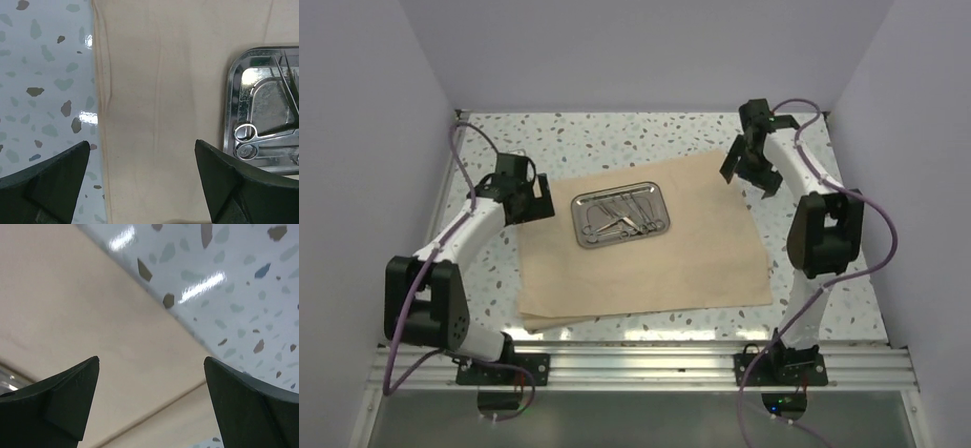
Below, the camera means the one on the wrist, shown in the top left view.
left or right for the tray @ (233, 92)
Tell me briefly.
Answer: Right, as far as I can tell.
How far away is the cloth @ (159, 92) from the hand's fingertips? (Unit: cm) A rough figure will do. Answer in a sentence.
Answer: That's about 9 centimetres.
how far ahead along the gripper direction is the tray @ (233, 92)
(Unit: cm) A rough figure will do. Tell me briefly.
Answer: 9 centimetres.
